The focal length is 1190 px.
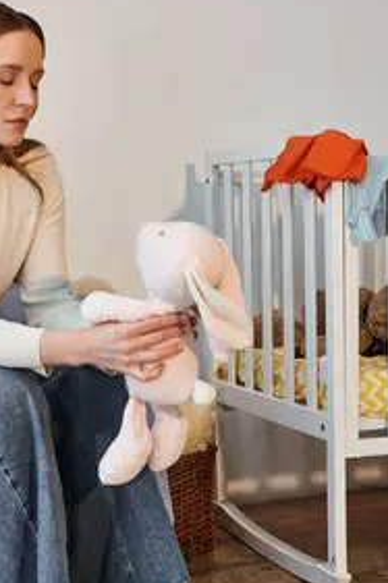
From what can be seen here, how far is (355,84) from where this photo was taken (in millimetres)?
3122

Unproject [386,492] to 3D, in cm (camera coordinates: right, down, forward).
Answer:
(50, 52, 311)

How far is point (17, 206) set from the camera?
6.35 feet

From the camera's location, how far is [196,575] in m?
2.38

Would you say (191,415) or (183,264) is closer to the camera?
(183,264)

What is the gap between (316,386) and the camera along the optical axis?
236 cm

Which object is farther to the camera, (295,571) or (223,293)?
(295,571)

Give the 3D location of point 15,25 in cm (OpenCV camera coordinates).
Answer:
(-27, -40, 180)

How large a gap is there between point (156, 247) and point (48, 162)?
0.53 m

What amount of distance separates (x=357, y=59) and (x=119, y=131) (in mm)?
680

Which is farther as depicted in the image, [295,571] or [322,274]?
[322,274]

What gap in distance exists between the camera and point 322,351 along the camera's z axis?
8.53 ft

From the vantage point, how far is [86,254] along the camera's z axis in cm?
288

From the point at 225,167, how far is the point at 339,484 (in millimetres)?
824

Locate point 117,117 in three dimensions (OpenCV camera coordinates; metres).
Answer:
(-0.19, -0.42, 2.90)

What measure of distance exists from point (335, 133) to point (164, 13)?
86 cm

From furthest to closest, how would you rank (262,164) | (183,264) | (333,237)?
(262,164)
(333,237)
(183,264)

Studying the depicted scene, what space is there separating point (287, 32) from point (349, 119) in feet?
0.92

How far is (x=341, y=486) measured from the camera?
2.28 m

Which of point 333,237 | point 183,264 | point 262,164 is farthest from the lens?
point 262,164

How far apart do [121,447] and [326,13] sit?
1.75m

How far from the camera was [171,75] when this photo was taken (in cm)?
294

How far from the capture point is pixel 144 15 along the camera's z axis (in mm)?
2901
